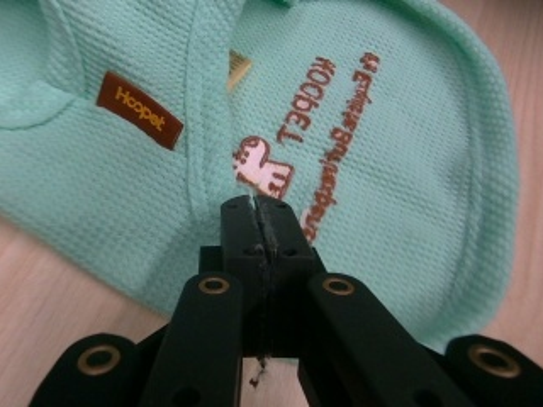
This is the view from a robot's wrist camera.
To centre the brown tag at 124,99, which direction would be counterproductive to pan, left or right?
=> Right
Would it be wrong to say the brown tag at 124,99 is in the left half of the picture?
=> No
